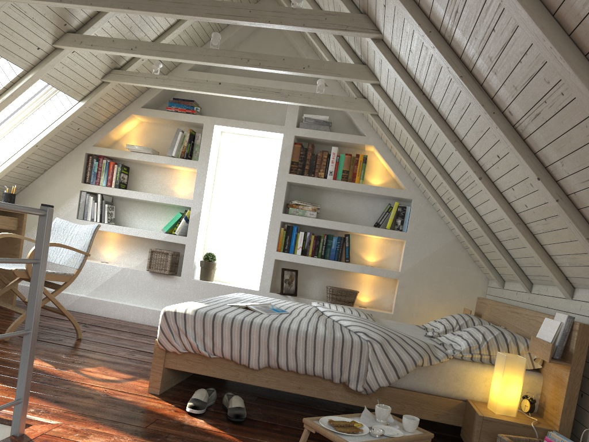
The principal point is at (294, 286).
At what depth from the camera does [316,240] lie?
423 cm

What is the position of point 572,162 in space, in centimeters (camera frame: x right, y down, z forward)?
(87, -39, 158)

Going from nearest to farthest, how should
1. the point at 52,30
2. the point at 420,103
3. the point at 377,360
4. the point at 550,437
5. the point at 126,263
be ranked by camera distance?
the point at 550,437 → the point at 377,360 → the point at 420,103 → the point at 52,30 → the point at 126,263

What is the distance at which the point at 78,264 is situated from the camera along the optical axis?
3.37 m

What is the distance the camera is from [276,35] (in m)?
4.38

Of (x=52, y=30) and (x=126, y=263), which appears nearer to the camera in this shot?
(x=52, y=30)

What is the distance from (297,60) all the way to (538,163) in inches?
69.7

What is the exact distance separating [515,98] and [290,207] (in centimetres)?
270

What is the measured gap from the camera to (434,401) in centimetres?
233

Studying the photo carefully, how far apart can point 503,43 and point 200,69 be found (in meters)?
3.48

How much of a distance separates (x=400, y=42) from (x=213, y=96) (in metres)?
2.62

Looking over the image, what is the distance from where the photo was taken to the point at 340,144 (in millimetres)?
4233

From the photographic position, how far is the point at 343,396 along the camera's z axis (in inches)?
94.1

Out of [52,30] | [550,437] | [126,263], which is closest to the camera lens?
[550,437]

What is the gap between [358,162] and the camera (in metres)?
4.15

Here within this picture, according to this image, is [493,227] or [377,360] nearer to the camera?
[377,360]

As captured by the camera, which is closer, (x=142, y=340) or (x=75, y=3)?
(x=75, y=3)

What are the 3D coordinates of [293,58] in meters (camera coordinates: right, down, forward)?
(-0.01, -1.37, 3.04)

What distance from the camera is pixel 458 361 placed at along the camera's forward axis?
2313 mm

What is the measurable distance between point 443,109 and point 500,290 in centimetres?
173

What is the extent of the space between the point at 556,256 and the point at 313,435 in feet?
4.46

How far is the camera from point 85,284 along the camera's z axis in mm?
4502

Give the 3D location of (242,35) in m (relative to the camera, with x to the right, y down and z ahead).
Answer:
(-0.45, -2.15, 4.33)
